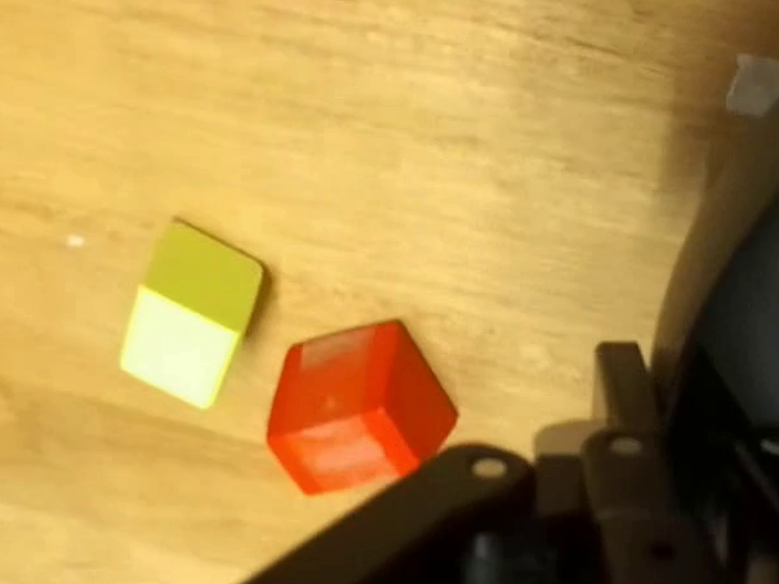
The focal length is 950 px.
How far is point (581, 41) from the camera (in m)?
0.20
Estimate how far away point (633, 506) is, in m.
0.11
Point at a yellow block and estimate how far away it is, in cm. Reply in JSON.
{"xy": [194, 313], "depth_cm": 24.1}
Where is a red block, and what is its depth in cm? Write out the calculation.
Pixel: (359, 409)
Edge pixels: (267, 430), (441, 386)
Apparent span = sqrt((441 - 267)^2 + (430 - 386)^2) = 179 px
True span ≈ 5.0 cm
Depth = focal length * true span / apparent span = 950 * 5.0 / 179 = 26.5 cm
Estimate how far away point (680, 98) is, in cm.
20.8
